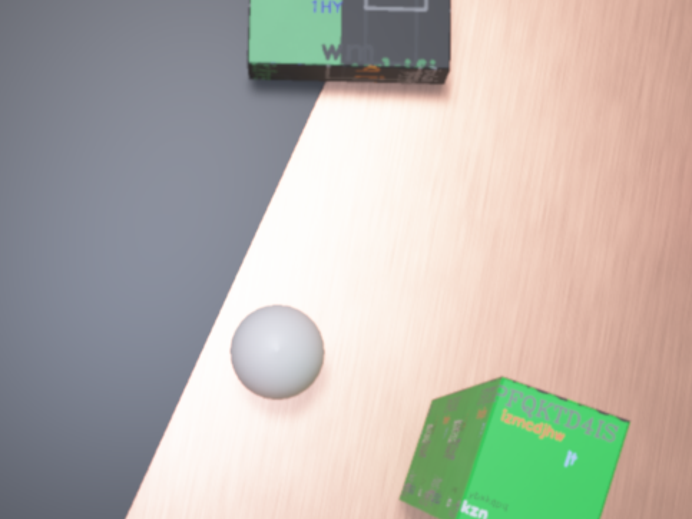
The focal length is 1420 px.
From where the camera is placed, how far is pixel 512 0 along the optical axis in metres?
0.64

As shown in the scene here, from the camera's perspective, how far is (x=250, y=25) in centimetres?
59.8

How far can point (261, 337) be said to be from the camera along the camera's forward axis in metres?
0.57

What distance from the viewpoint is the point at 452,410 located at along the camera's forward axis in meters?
0.51

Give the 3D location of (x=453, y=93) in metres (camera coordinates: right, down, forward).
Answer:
(0.048, -0.073, 0.628)

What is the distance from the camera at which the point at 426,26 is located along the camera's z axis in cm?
60.1

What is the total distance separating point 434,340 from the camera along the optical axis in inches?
24.16

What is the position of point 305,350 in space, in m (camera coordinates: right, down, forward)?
(-0.016, 0.037, 0.575)

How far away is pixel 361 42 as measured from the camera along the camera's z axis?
1.966 ft

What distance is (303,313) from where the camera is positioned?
58.7 cm

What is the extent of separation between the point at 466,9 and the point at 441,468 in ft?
0.78

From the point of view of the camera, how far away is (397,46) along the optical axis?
60.0 centimetres

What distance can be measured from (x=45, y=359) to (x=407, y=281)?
0.522ft

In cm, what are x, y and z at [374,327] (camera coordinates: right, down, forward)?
(1.2, 2.9, 61.3)
